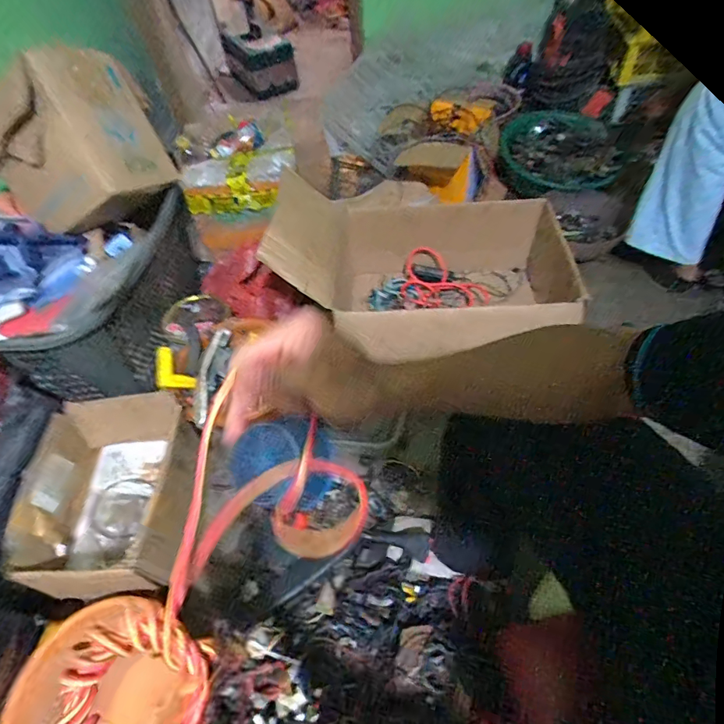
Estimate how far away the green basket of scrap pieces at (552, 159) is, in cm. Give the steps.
Edge pixels: (497, 153), (624, 153)
Actual size ~ 37.6 cm
Size in pixels = 624 - 497 = 127 px
Focal length ~ 450 px
Distance = focal length * actual size / size in pixels = 450 * 37.6 / 127 = 133.2 cm
